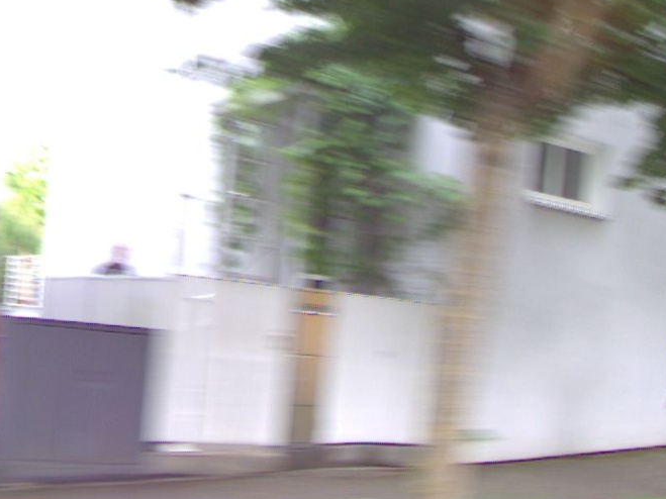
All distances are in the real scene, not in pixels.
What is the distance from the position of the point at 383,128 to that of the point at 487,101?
191 inches

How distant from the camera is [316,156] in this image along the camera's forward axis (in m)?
10.6

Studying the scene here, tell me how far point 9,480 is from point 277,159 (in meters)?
5.84

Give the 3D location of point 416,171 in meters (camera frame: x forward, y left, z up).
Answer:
(10.23, -0.76, 0.72)

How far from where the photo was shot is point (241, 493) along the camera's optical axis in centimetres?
796

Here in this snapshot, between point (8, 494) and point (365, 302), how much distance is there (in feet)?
12.7

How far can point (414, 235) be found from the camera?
10462 millimetres

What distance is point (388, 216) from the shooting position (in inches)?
422

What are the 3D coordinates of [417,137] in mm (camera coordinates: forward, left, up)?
(10586, -786, 1063)

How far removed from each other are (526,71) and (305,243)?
16.0 feet

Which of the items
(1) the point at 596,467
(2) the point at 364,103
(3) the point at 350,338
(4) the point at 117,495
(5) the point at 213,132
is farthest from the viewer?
(5) the point at 213,132

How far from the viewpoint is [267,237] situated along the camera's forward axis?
39.8ft

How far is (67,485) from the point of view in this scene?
7.56m

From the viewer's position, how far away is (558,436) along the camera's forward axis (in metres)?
11.1

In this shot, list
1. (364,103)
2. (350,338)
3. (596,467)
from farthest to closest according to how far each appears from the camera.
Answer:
(364,103), (596,467), (350,338)

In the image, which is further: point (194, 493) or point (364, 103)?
point (364, 103)

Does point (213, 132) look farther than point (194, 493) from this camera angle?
Yes

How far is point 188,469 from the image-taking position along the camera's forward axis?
8389mm

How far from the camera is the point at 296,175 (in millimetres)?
10644

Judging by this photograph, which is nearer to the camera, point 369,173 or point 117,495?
point 117,495

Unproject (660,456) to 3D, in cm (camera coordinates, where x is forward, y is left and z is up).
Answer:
(1119, -327, -208)

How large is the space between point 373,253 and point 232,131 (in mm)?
2364

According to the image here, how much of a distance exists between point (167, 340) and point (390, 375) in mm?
2407
